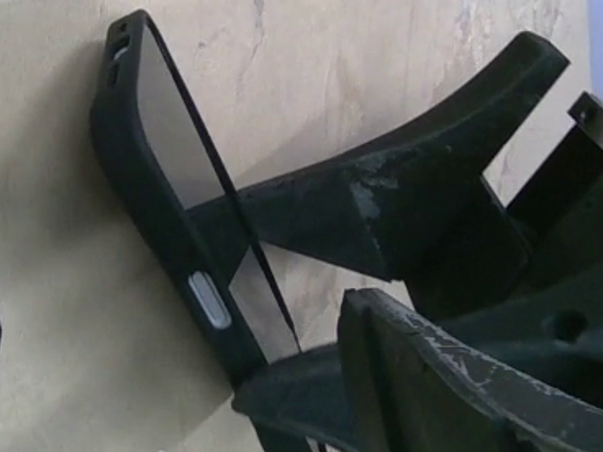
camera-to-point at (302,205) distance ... 244 mm
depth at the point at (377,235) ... 256 mm
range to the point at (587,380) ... 174 mm
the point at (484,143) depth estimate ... 242 mm
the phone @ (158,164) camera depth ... 170 mm
